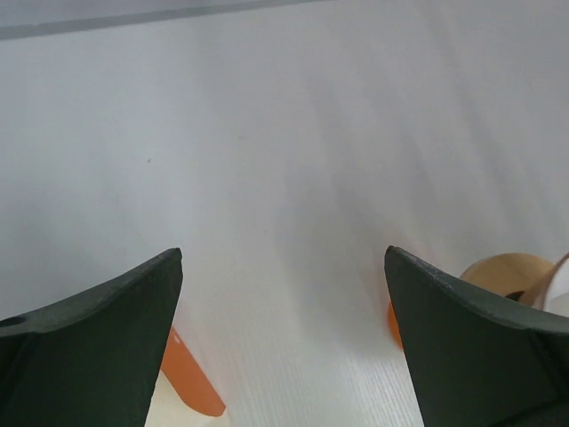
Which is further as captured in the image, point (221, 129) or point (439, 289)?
point (221, 129)

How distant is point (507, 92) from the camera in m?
0.486

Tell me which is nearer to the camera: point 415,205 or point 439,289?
point 439,289

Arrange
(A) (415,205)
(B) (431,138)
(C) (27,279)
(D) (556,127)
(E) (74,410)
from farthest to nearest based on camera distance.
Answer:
(D) (556,127) → (B) (431,138) → (A) (415,205) → (C) (27,279) → (E) (74,410)

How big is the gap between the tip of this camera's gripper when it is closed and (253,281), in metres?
0.226

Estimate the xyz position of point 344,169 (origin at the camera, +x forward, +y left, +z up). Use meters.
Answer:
(0.415, -0.068, 0.056)

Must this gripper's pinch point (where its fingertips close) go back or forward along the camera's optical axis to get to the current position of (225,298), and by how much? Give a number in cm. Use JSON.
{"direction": "forward", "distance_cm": 20.8}

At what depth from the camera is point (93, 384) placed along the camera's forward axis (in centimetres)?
8.3

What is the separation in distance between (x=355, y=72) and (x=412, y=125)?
0.336 ft

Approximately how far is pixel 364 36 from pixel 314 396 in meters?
0.451

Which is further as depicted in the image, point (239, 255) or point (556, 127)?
point (556, 127)

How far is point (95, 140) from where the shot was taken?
1.235 ft

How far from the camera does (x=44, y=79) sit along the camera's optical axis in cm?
38.4

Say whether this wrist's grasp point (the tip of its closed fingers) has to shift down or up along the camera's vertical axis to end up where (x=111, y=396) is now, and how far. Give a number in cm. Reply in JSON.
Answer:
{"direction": "down", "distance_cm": 3.0}

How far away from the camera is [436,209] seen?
42.2 centimetres

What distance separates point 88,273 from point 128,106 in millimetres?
189

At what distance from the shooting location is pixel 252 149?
403 mm

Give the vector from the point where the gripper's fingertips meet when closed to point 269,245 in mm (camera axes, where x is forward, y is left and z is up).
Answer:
(229, 17, -14)

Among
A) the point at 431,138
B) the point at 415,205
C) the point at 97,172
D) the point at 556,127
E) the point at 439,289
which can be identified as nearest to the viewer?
the point at 439,289

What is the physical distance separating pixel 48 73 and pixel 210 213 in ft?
0.799

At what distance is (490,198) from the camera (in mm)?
437

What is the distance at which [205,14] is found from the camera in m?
0.438

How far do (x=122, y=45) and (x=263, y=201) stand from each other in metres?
0.252

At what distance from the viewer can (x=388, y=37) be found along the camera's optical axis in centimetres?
47.5

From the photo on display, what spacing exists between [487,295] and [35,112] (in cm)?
45.2

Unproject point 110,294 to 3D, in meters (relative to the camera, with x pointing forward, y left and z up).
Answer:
(0.095, 0.049, -0.022)

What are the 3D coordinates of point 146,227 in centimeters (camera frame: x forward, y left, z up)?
(36.2, 14.8, -1.2)
